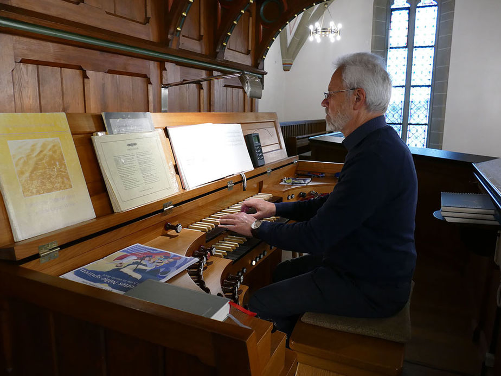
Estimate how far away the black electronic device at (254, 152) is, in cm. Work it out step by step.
Endpoints: (251, 133), (259, 167)
Real span ≈ 25.3 cm
Span in pixels = √((259 − 251)² + (167 − 133)²) = 35 px
Focal length ≈ 380 px
Distance from the camera = focal length × real span ÷ span in pixels = 380 × 25.3 ÷ 35 = 274.7 cm
